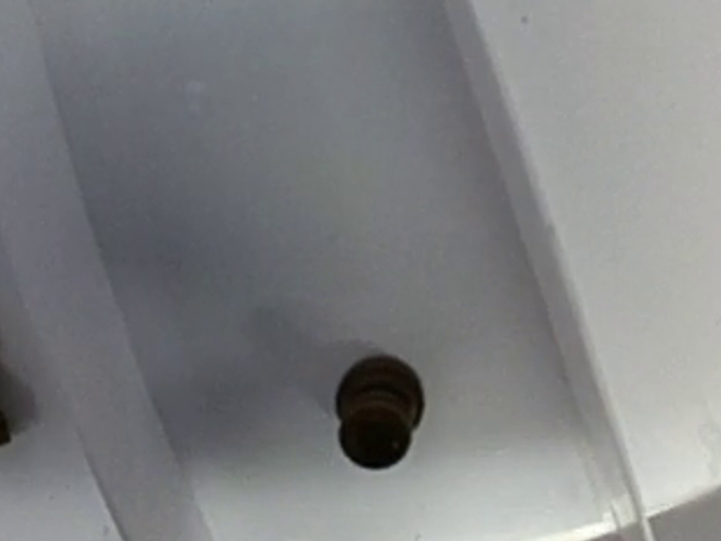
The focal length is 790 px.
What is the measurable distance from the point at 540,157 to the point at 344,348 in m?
0.051

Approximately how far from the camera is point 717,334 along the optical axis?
0.142 metres

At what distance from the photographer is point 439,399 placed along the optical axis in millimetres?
147

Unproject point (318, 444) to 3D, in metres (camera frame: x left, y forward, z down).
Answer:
(0.008, 0.150, 0.033)

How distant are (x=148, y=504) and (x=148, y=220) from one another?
0.053 metres

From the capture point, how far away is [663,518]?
14.7 centimetres

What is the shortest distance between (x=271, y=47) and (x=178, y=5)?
0.068 ft

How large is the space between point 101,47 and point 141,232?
37mm

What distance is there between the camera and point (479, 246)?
0.143m

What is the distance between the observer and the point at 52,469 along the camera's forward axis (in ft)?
0.508

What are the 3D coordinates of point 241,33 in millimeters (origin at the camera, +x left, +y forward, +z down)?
(23, 142, -44)

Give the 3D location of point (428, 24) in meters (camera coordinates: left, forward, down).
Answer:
(-0.012, 0.139, -0.045)

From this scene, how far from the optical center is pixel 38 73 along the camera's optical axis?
0.143 metres

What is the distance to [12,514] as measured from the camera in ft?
0.514

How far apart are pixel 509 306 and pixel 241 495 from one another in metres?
0.065

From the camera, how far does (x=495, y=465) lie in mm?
148

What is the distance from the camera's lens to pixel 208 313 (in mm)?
148

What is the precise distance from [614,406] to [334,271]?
5.9 centimetres
